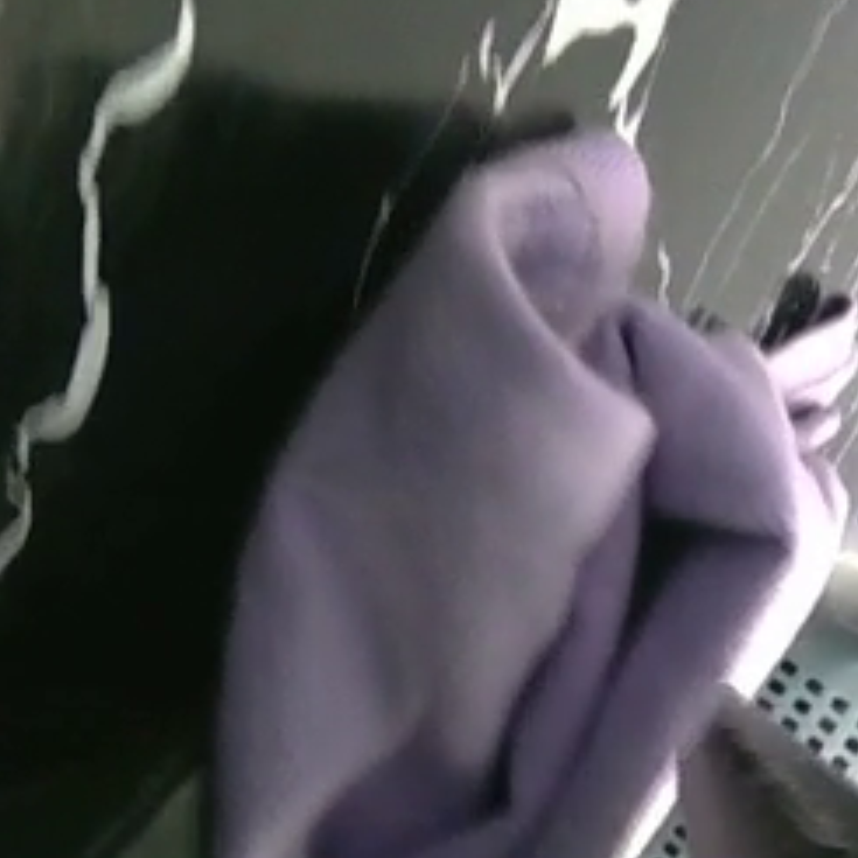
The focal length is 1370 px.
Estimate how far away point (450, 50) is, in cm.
11.3
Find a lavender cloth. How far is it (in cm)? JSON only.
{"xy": [548, 502], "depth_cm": 11.7}
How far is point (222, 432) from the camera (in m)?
0.117
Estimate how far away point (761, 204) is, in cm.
22.1
